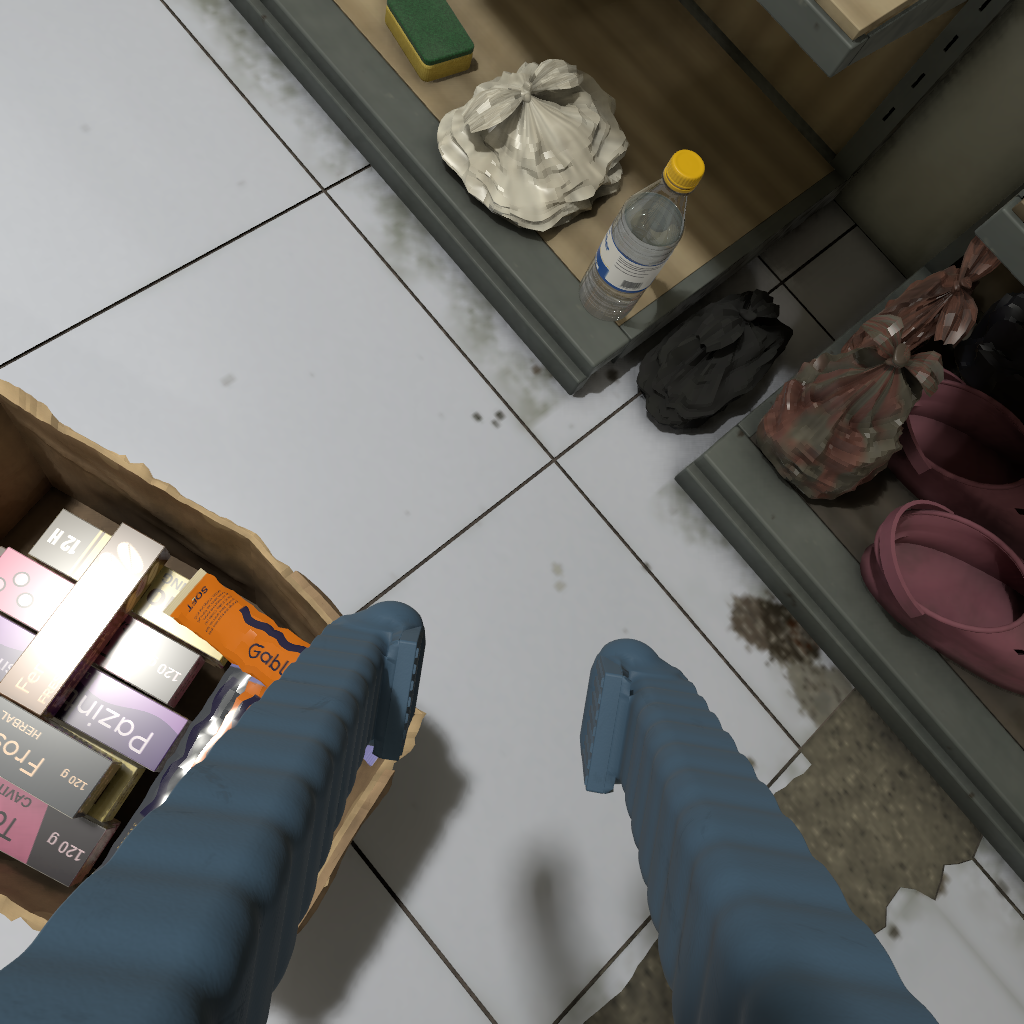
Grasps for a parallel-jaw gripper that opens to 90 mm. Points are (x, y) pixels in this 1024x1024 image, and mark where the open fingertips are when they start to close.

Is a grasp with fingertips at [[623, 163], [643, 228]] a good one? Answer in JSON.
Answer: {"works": false, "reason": "misses"}

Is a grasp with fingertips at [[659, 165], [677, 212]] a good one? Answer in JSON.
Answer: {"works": true}

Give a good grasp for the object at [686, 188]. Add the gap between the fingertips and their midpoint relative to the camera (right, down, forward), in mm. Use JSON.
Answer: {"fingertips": [[648, 171], [698, 204]], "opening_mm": 53, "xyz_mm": [143, -287, 753]}

